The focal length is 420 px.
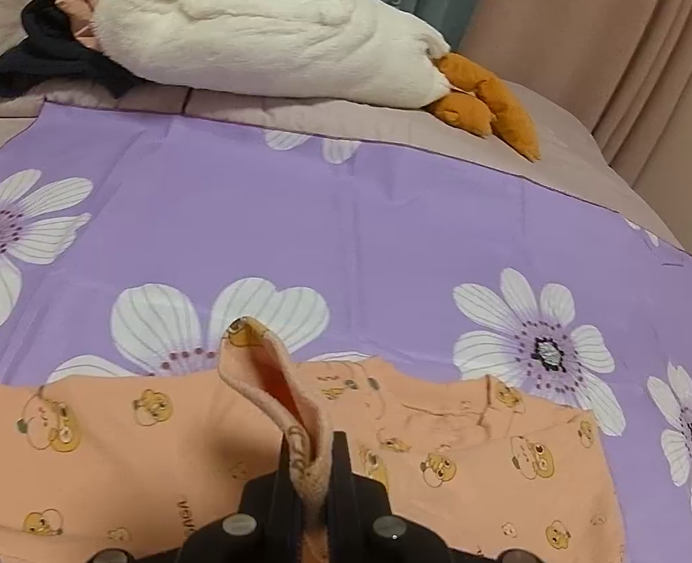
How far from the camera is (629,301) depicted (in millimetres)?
538

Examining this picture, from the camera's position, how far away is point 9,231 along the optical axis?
303 millimetres

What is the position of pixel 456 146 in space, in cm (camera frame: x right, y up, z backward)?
(15.9, 19.5, -56.5)

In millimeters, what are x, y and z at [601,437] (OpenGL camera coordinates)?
(257, -143, -337)

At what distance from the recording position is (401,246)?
0.451 metres

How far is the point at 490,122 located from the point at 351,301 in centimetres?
56.3

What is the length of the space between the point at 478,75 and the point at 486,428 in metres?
0.621

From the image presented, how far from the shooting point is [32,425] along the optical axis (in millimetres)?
194

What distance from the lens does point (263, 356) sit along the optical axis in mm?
118

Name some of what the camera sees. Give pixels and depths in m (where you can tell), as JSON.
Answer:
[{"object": "garment", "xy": [271, 384]}, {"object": "purple flowered sheet", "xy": [319, 214], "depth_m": 0.448}, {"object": "white plush goose", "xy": [265, 44], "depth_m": 0.434}]

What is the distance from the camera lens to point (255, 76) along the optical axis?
466mm

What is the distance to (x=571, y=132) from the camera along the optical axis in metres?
1.037

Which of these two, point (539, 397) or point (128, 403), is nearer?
point (128, 403)

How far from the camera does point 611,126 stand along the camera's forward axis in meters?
1.230

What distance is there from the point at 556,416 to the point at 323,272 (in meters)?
0.253

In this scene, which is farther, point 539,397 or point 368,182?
point 368,182

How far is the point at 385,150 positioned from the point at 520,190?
0.198m

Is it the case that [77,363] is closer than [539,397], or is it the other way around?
[77,363]
